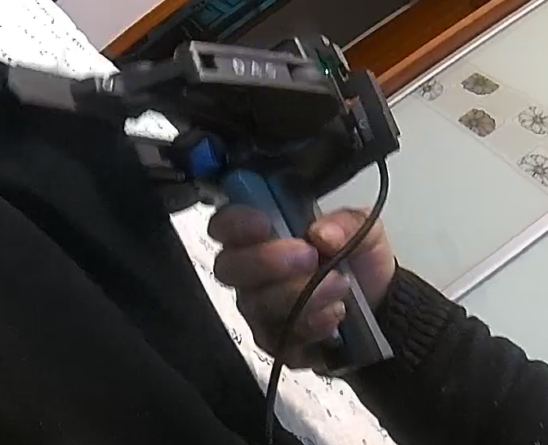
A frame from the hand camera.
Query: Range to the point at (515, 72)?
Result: 1.659 m
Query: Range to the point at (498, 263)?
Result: 1.243 m
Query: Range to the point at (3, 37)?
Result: 0.399 m
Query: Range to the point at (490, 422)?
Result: 0.346 m
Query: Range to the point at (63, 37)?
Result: 0.583 m
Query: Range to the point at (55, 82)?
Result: 0.239 m
